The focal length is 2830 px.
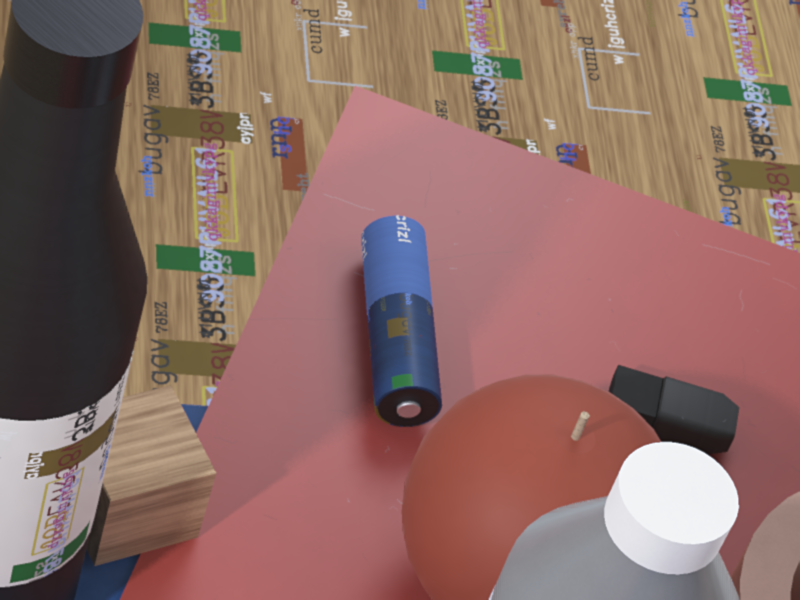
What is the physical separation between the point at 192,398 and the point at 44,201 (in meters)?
1.030

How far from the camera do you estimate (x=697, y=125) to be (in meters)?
1.941

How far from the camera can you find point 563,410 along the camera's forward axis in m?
0.802

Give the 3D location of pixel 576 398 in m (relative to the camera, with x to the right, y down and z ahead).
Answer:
(0.050, 0.028, 0.808)

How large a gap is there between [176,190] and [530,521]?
1.038 m

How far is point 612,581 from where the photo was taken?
0.690 meters

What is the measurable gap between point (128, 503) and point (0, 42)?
108.2cm

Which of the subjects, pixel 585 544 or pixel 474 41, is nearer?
pixel 585 544

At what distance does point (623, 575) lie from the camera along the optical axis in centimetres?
68.9

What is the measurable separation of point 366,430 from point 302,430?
20 mm

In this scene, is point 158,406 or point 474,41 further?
point 474,41

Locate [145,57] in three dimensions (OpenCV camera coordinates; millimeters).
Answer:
(-168, -160, 1867)

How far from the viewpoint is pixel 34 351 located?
0.691 meters

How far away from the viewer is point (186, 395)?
5.560 ft

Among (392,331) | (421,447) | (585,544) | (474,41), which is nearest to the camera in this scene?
(585,544)

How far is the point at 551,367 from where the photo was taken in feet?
2.988

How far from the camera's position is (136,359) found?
5.590ft
